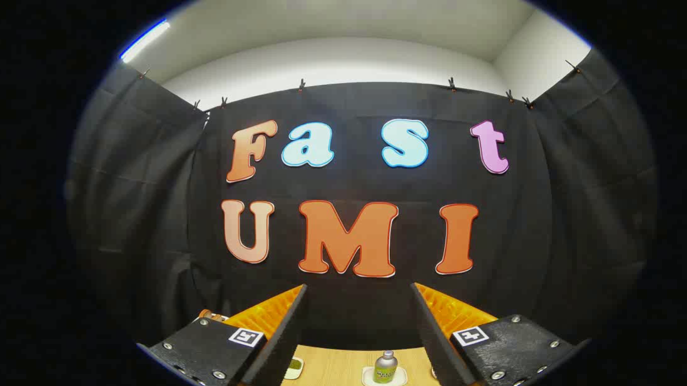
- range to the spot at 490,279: 57 centimeters
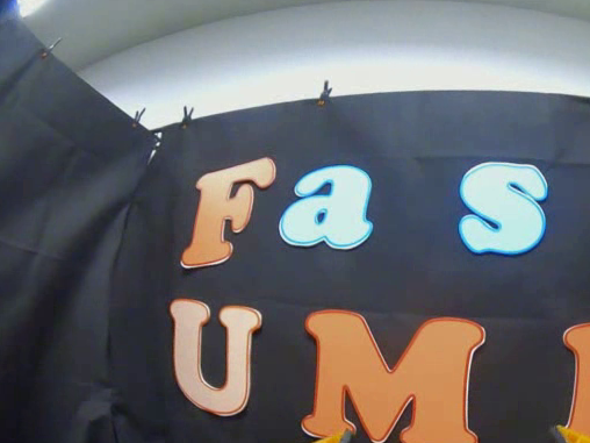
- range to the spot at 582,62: 131 centimeters
